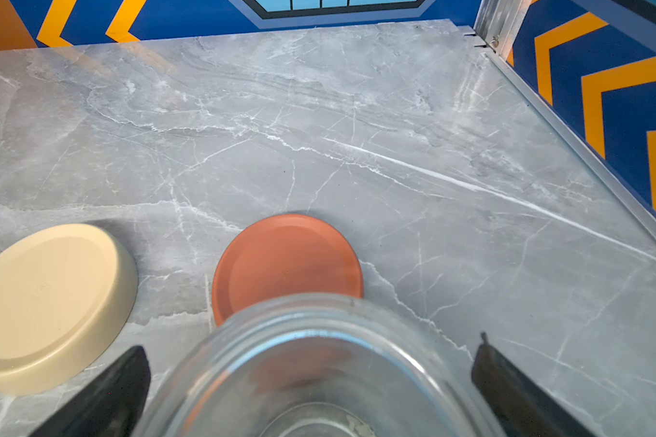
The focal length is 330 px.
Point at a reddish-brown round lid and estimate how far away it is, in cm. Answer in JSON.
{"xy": [289, 255], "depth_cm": 18.9}
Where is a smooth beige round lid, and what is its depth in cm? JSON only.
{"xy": [45, 308], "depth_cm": 17.0}
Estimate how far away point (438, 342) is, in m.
0.173
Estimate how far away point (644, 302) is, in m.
0.184
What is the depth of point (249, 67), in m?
0.356
